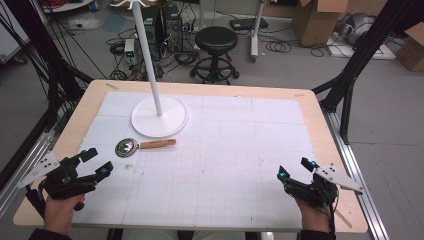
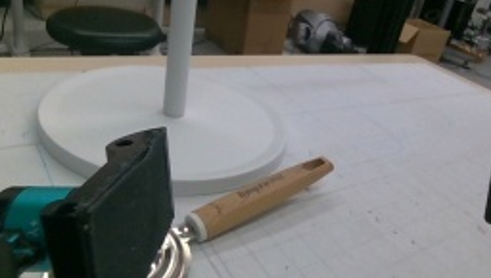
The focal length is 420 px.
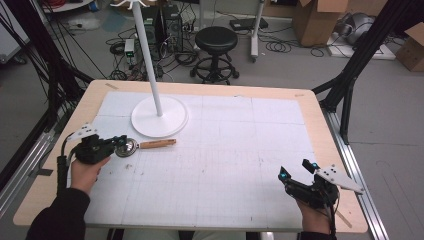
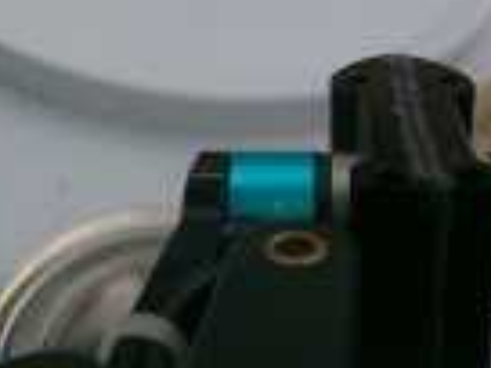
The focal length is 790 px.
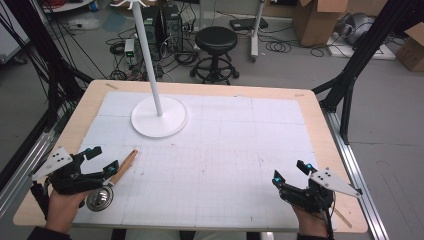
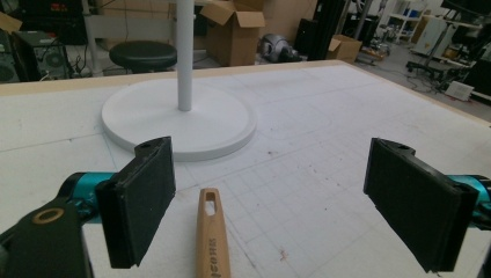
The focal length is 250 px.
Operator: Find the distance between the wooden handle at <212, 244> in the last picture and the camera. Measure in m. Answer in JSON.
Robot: {"answer_m": 0.179}
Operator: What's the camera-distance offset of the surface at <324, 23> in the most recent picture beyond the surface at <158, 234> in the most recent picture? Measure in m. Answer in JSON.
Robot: {"answer_m": 1.203}
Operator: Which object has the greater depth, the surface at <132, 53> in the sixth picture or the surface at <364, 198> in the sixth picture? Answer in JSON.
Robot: {"answer": "surface at <132, 53> in the sixth picture"}
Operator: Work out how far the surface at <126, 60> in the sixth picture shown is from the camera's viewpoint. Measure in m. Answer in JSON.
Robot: {"answer_m": 1.116}
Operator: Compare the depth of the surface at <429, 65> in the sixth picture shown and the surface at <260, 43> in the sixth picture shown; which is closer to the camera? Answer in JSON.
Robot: {"answer": "surface at <260, 43> in the sixth picture shown"}
